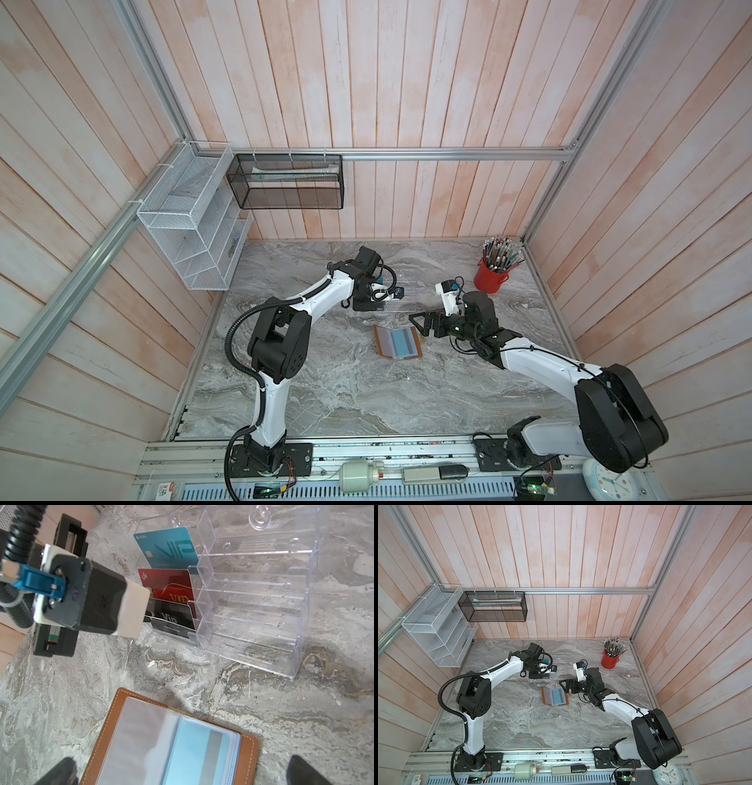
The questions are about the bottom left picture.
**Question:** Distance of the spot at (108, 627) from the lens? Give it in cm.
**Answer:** 11.0 cm

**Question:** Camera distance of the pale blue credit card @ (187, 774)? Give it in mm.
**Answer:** 201 mm

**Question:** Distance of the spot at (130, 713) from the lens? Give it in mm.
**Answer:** 225 mm

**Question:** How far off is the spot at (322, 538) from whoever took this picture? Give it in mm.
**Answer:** 242 mm

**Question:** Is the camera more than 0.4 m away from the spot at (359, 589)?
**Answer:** No

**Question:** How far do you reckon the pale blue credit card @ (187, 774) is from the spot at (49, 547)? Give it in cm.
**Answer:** 19.9 cm

